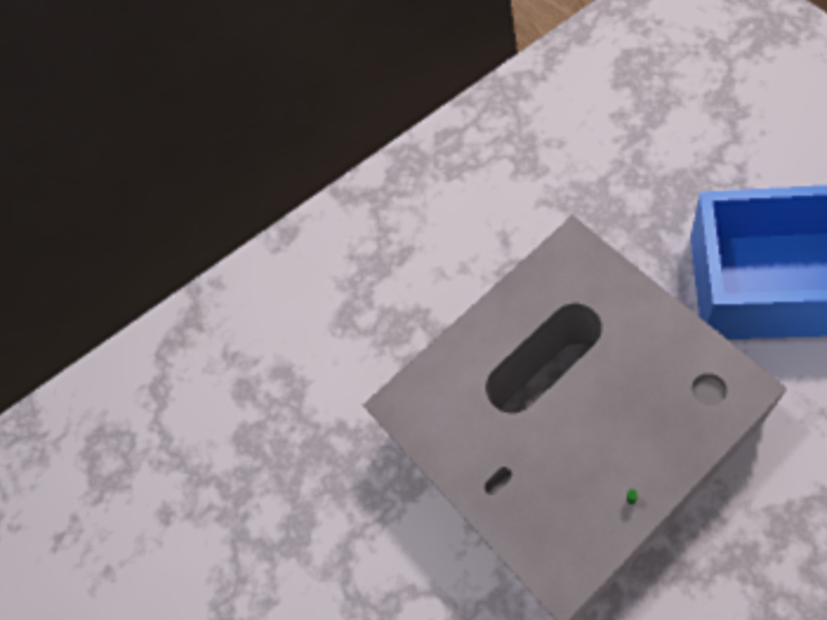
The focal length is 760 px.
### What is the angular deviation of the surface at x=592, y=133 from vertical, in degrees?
Approx. 90 deg.

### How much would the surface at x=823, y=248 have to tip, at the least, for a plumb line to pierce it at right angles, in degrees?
Approx. 0 deg.

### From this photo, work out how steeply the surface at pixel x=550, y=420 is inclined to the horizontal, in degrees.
Approx. 0 deg.

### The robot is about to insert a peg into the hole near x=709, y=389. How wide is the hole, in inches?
Approx. 0.6 in.

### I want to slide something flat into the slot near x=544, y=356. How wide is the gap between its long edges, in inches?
Approx. 1.0 in.

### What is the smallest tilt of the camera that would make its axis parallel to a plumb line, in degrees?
Approx. 28 deg.

